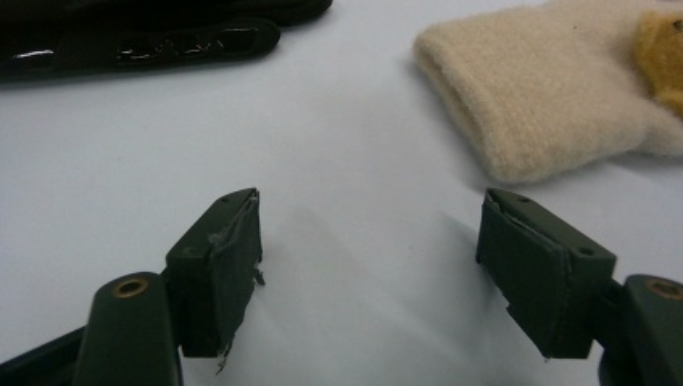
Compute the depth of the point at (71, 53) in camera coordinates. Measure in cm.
14.5 centimeters
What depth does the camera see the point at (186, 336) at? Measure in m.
0.065 meters
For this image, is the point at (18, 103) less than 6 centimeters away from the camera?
nope
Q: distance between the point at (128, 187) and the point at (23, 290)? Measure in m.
0.041 meters
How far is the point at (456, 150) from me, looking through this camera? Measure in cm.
12.8 centimeters
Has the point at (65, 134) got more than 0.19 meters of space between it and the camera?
nope
